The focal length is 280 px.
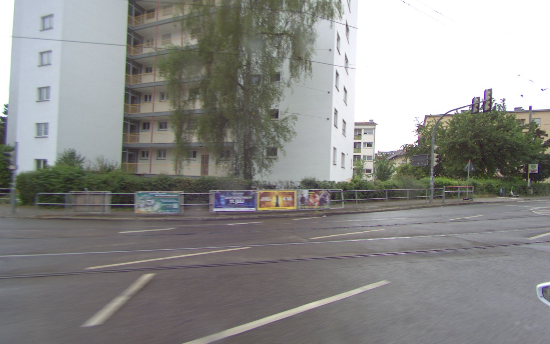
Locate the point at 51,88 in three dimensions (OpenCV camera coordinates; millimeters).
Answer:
(-17456, -6367, 21880)

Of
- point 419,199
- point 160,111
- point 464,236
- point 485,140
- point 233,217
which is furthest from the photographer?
point 485,140

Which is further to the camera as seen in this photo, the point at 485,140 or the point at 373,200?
the point at 485,140

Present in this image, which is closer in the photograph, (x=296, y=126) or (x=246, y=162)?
(x=246, y=162)

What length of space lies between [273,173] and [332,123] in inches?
219

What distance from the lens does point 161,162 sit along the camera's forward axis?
27635 mm

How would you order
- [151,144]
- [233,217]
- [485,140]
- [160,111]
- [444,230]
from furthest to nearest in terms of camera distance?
1. [485,140]
2. [151,144]
3. [160,111]
4. [233,217]
5. [444,230]

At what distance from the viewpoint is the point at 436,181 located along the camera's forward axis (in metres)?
22.5

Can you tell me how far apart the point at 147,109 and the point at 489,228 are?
26.9m

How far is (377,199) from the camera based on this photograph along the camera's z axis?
17791 mm

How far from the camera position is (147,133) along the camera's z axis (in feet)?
93.2

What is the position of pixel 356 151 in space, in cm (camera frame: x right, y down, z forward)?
(1736, -475, 6158)

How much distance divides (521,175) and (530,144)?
7463mm

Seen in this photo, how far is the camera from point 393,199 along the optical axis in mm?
17708

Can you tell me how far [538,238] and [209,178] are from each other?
1218 cm

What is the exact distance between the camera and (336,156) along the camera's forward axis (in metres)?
22.7

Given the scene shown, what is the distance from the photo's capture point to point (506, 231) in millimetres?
7958

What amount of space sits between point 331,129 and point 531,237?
14349mm

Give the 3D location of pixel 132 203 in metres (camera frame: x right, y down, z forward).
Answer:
(-7.33, 1.43, 14.29)

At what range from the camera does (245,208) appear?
12707 mm

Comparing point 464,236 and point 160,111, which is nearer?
point 464,236

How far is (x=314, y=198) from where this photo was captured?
1368cm

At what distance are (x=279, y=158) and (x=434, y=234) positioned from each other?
14.6 meters
